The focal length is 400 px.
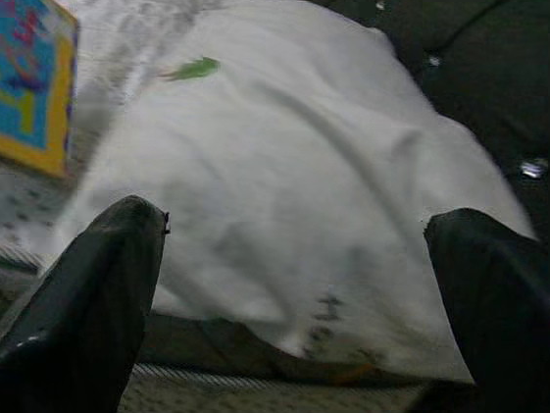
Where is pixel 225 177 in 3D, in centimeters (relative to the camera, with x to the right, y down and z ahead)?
(-3.1, -1.8, 25.1)

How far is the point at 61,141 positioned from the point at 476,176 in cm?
34.1

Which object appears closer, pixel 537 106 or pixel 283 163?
pixel 283 163

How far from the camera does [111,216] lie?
8.4 cm

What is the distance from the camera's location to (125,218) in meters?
0.082

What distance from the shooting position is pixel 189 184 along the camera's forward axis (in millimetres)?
252

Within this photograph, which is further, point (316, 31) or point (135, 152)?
point (316, 31)

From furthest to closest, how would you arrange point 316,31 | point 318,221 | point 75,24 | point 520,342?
point 75,24 > point 316,31 > point 318,221 > point 520,342

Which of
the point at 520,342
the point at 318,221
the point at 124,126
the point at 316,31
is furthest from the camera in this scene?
the point at 316,31

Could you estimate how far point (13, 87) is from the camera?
32.7 centimetres

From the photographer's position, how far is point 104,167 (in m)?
0.267

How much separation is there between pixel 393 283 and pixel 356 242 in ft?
0.114

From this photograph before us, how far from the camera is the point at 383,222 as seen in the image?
0.249 meters

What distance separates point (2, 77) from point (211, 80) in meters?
0.176

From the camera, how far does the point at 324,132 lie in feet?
0.864

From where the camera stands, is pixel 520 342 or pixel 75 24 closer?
pixel 520 342

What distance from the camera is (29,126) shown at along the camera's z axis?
0.333m

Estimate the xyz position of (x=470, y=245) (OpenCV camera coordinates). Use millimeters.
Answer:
(40, 8, 83)

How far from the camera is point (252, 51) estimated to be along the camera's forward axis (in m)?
0.327

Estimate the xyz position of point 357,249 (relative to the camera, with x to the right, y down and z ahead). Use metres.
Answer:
(0.050, 0.026, 0.246)

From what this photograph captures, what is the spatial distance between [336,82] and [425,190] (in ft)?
0.356

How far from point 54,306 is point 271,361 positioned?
305 millimetres

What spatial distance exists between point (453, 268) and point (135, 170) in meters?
0.215
